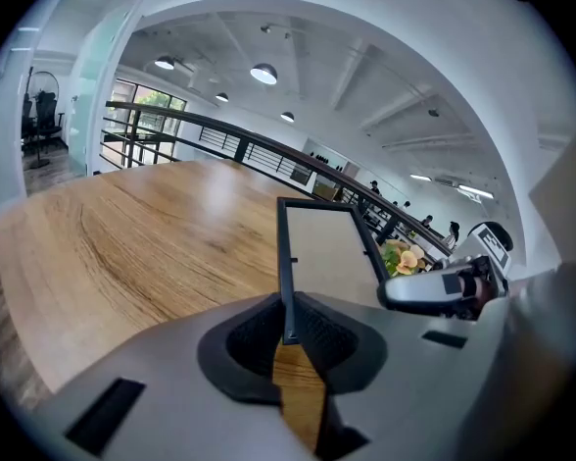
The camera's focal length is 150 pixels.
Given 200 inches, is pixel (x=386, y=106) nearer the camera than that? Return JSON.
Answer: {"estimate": true}
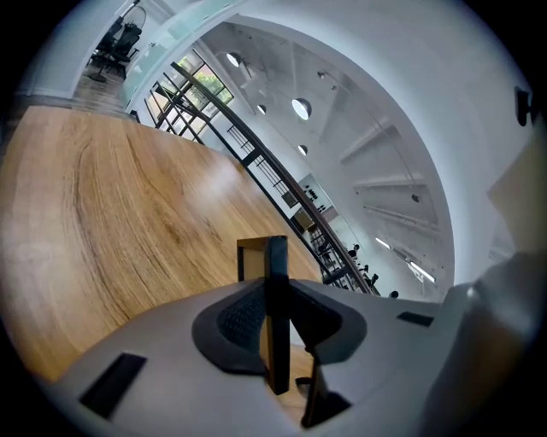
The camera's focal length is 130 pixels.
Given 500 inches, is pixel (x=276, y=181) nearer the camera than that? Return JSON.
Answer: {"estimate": true}
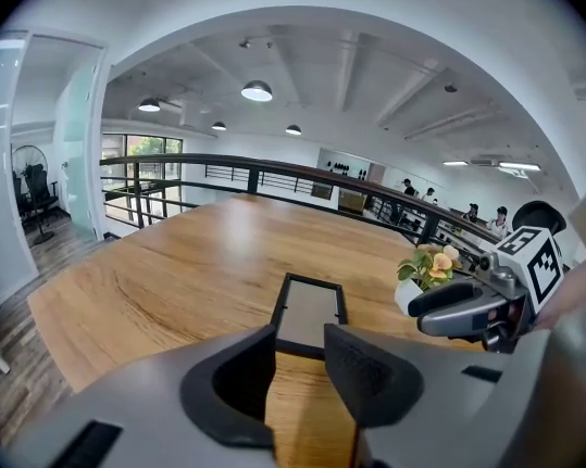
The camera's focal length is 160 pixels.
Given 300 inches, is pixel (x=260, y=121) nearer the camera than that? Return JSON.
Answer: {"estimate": true}
